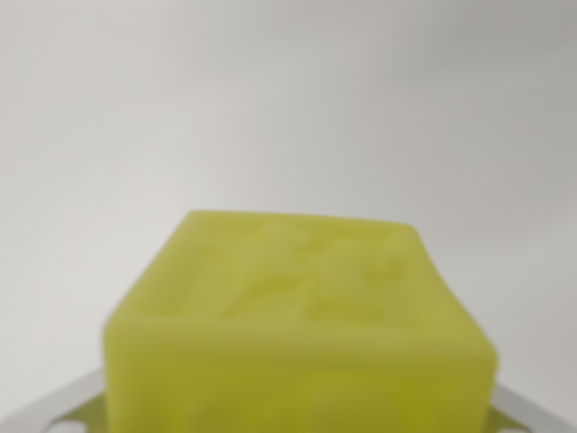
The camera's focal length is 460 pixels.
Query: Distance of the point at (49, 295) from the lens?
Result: approximately 29.6 centimeters
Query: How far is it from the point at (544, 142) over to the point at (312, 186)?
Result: approximately 13.7 centimeters
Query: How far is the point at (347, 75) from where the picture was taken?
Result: approximately 25.7 centimeters
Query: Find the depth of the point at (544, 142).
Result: approximately 26.9 centimeters
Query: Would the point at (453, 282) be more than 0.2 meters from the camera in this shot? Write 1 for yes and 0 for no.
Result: 1
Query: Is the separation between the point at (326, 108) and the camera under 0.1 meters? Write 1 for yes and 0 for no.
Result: 0
